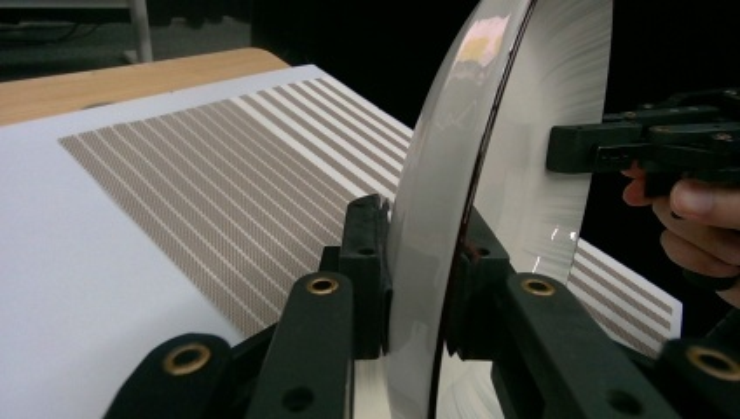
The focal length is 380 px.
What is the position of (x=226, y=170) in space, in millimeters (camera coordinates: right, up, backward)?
(-120, 33, -315)

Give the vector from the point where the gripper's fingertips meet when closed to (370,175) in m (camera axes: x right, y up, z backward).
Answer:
(-0.009, 0.040, -0.248)

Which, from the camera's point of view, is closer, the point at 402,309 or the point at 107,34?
the point at 402,309

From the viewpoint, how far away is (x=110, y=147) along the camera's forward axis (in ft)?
0.976

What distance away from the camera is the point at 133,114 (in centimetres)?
33.4

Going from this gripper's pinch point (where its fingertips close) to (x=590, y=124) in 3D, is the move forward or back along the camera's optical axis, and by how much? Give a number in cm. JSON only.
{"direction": "forward", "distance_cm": 7.7}

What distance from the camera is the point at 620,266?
360 millimetres

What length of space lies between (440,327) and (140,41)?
1.768 m

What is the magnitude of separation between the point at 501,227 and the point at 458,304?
0.439 ft

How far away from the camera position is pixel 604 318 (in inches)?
12.04

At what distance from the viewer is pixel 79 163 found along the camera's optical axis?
0.279 metres

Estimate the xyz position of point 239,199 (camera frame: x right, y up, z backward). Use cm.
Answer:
(-10.2, 0.8, -29.5)

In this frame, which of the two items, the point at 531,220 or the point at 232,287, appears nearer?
the point at 531,220

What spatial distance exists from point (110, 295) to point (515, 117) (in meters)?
0.241

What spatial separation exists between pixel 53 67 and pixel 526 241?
1.834 meters

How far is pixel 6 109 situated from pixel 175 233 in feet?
0.644

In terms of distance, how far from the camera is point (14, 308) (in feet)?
0.654

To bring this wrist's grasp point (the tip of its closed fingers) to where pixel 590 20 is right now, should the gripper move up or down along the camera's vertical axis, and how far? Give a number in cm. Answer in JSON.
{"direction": "up", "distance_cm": 8.9}

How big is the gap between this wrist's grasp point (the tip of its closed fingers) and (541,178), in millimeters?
127

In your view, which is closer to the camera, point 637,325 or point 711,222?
point 711,222

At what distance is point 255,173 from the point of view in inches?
12.64

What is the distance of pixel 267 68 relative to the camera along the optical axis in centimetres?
49.9

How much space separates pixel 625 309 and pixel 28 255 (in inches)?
17.05

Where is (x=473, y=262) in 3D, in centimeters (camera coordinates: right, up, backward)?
(2.1, -1.1, -7.6)

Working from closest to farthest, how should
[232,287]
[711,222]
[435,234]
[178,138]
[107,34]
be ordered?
[435,234] → [711,222] → [232,287] → [178,138] → [107,34]

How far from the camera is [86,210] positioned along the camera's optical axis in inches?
9.95

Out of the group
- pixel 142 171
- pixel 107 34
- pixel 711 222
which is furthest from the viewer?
pixel 107 34
